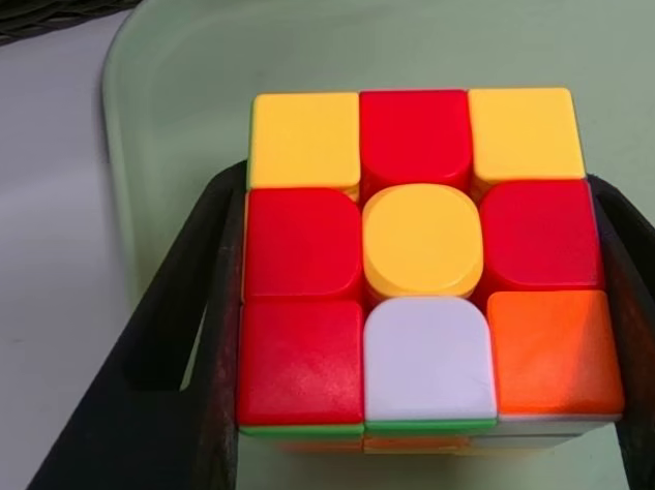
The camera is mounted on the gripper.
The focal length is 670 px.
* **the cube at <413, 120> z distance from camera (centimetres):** 12.4
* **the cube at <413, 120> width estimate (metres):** 0.020
